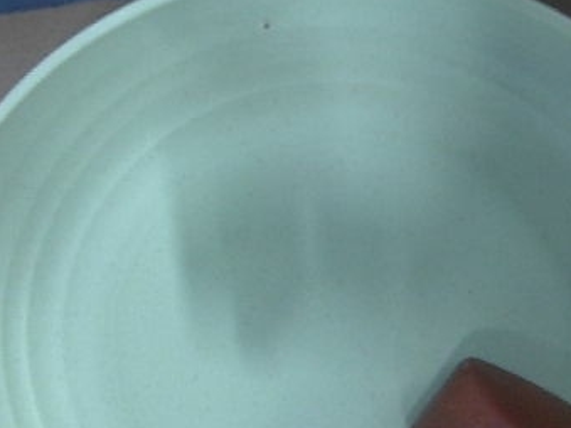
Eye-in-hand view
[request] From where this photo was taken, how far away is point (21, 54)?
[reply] 19.2 cm
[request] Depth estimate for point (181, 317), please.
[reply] 20.4 cm
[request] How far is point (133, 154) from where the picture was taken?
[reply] 19.0 cm
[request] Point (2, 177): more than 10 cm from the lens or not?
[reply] Yes
